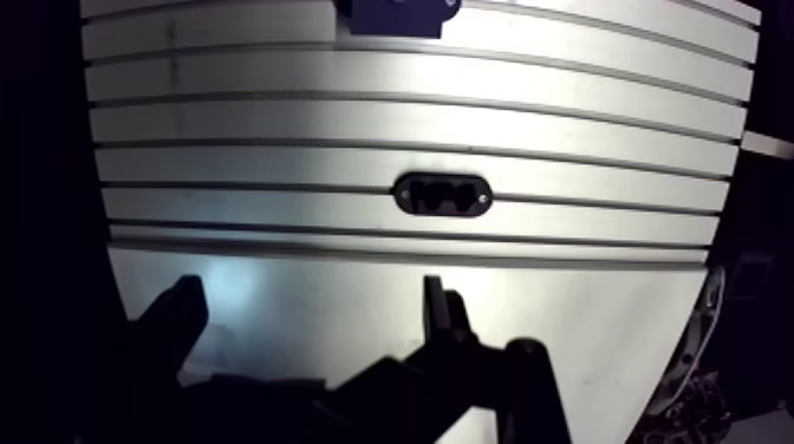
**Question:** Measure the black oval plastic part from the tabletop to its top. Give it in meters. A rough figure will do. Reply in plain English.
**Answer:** I'd say 0.03m.

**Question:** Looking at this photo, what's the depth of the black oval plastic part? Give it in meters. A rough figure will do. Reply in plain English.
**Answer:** Somewhere near 0.47m.

